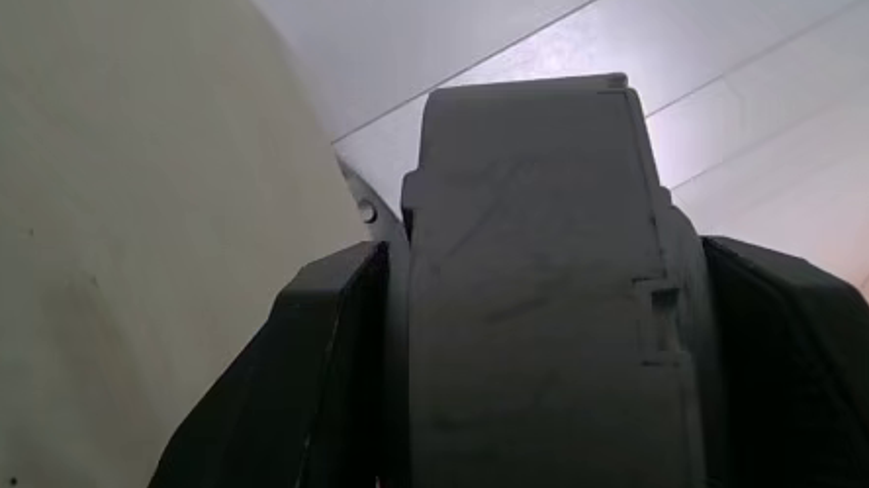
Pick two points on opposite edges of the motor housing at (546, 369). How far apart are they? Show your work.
Actual size ~ 3.3 cm
Opposite edges: (408, 369), (719, 369)
Size in pixels = 719 - 408 = 311 px
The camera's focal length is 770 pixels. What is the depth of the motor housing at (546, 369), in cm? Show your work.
Depth = focal length * actual size / size in pixels = 770 * 3.3 / 311 = 8.2 cm
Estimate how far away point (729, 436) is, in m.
0.082
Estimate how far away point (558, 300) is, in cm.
8.1
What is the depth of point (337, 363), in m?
0.076
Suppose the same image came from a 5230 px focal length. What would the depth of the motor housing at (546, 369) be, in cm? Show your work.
Depth = focal length * actual size / size in pixels = 5230 * 3.3 / 311 = 55.5 cm
